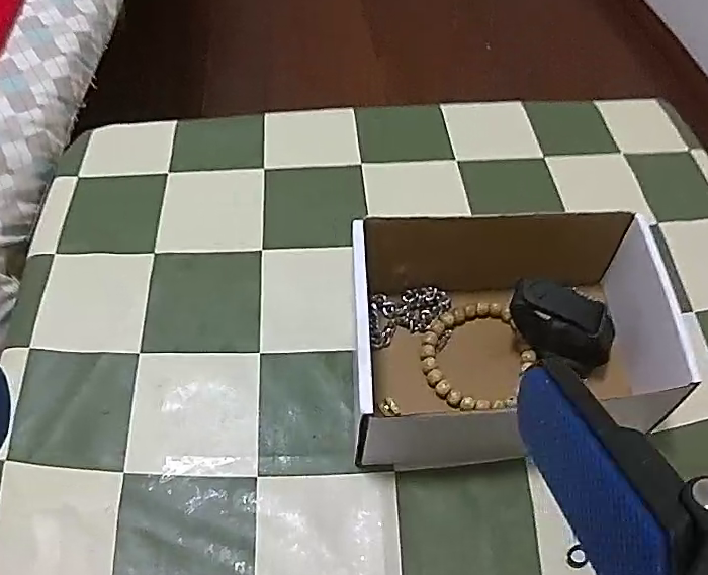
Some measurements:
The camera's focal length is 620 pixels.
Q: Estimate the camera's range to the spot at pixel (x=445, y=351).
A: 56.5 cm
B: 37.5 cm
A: B: 37.5 cm
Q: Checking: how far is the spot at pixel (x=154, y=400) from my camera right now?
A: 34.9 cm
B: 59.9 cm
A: A: 34.9 cm
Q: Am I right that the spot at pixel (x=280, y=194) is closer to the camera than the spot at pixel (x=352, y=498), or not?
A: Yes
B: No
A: B: No
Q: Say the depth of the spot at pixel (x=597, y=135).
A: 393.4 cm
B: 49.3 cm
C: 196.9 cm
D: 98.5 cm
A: B: 49.3 cm
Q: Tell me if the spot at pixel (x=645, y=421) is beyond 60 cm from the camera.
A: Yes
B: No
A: B: No
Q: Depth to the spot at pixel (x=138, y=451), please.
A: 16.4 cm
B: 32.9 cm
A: B: 32.9 cm
